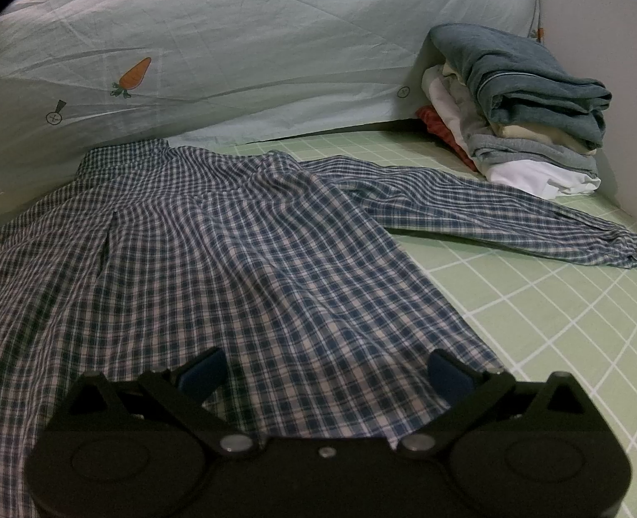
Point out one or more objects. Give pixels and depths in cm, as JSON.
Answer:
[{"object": "green grid sheet", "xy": [552, 313], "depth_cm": 17.6}, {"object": "checked shirt", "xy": [223, 255], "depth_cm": 21.3}]

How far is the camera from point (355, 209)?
0.742ft

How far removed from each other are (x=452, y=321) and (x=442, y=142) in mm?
462

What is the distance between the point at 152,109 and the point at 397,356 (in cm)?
42.6

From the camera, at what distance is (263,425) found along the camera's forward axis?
0.399 ft

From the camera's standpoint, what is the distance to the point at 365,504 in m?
0.038

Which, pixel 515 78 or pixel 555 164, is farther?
pixel 555 164

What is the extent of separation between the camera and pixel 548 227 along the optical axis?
0.265m

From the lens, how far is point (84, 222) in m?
0.259

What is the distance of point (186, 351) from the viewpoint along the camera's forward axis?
157 mm

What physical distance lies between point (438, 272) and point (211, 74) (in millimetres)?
369

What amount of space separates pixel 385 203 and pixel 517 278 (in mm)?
123

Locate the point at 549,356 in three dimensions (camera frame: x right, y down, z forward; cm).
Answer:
(14.4, 5.9, 14.7)

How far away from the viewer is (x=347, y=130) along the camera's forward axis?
21.17 inches

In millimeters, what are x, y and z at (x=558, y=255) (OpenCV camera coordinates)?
(222, -7, 226)

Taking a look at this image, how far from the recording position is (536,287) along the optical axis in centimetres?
20.0

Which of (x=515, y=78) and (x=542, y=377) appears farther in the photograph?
(x=515, y=78)

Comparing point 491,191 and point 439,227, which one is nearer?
point 439,227
